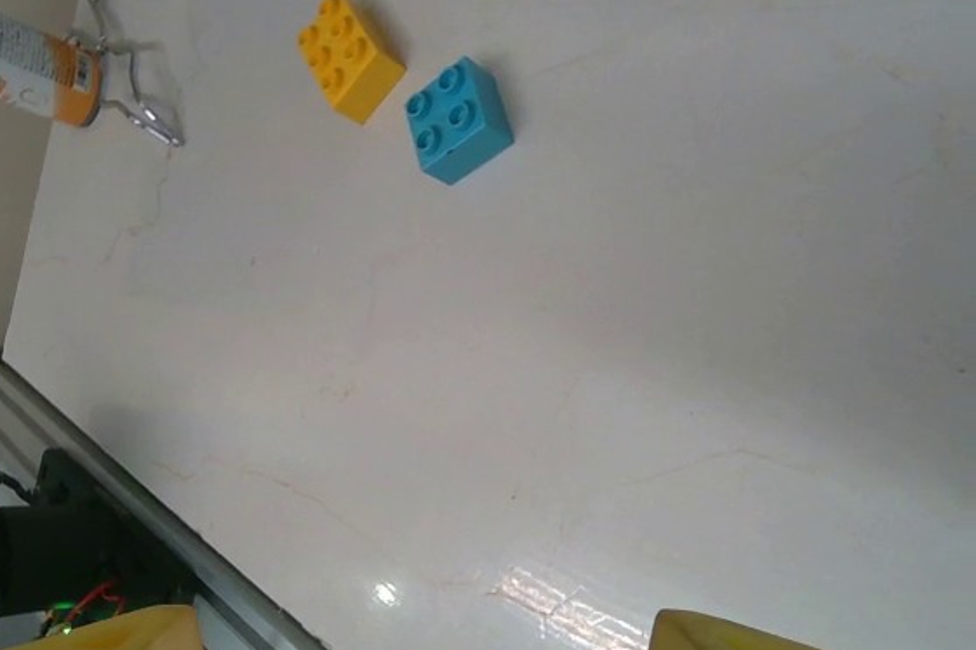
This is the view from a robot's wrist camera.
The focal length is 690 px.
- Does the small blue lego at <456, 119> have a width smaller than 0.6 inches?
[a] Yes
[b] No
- b
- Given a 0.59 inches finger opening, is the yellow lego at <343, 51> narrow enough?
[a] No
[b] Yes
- a
